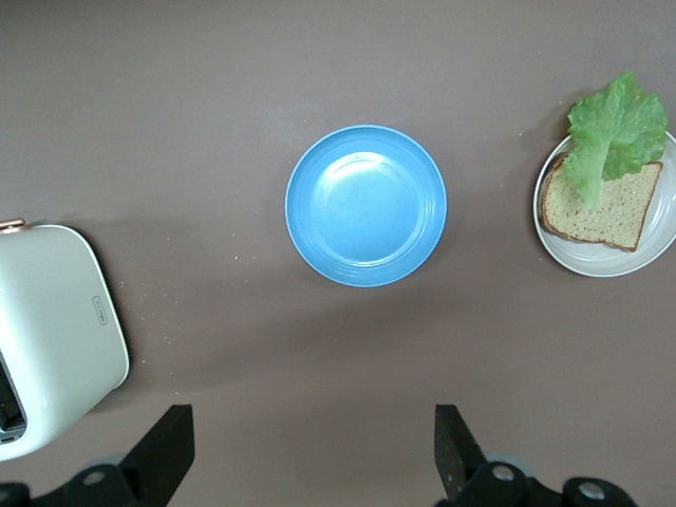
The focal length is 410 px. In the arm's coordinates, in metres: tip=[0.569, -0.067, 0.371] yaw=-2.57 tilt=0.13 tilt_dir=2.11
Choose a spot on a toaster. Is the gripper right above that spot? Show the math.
Toaster: at (64, 358)
Where the gripper would land: (334, 244)
Offset right in the image ~ -0.285 m
Offset up in the image ~ -0.095 m
Image right, in the arm's axes = (cos(yaw), sin(yaw)) = (cos(-2.57), sin(-2.57)) = (-0.841, -0.541)
Image up, in the arm's axes = (-sin(yaw), cos(yaw)) = (0.541, -0.841)
Move = offset right * image right + offset up * image up = -0.285 * (-0.841, -0.541) + (-0.095) * (0.541, -0.841) = (0.188, 0.234) m
Target = tip + move = (0.569, -0.067) + (0.188, 0.234) = (0.757, 0.167) m
Distance to move = sqrt(0.188**2 + 0.234**2) = 0.300 m
Lined up (within 0.02 m)? 0.300 >= 0.02, so no
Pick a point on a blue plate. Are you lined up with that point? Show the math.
Blue plate: at (364, 192)
Where the gripper would land: (334, 244)
Offset right in the image ~ 0.039 m
Offset up in the image ~ 0.065 m
Image right, in the arm's axes = (cos(yaw), sin(yaw)) = (cos(-2.57), sin(-2.57)) = (-0.841, -0.541)
Image up, in the arm's axes = (-sin(yaw), cos(yaw)) = (0.541, -0.841)
Move = offset right * image right + offset up * image up = 0.039 * (-0.841, -0.541) + 0.065 * (0.541, -0.841) = (0.002, -0.076) m
Target = tip + move = (0.569, -0.067) + (0.002, -0.076) = (0.571, -0.143) m
Distance to move = sqrt(0.002**2 + (-0.076)**2) = 0.076 m
Lined up (within 0.02 m)? 0.076 >= 0.02, so no
